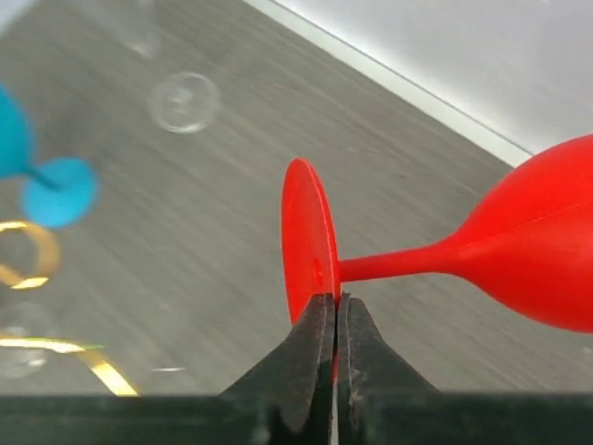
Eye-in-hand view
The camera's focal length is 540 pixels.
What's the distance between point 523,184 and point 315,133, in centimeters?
39.1 cm
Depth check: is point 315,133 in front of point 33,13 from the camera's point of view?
Yes
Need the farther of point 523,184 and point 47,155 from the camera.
Point 47,155
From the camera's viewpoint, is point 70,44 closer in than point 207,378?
No
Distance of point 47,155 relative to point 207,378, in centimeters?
28.8 cm
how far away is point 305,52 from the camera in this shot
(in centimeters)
55.7 cm
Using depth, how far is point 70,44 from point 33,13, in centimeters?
7.3 cm
